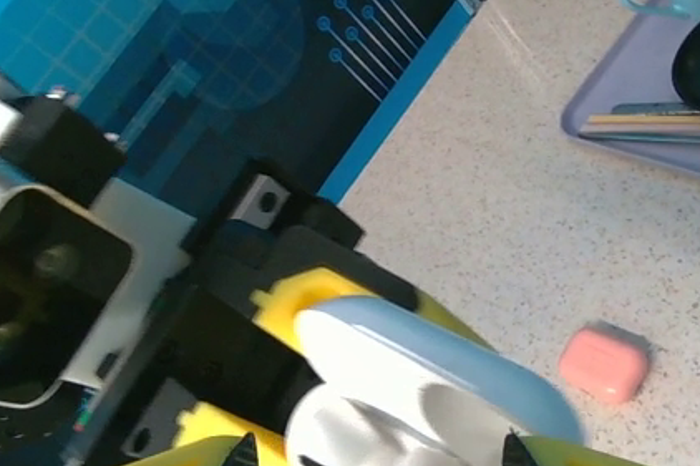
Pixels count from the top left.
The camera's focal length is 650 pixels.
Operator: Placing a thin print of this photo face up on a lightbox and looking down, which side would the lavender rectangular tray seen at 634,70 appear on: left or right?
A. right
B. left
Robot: A
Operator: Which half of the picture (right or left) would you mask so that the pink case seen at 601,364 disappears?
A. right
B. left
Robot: A
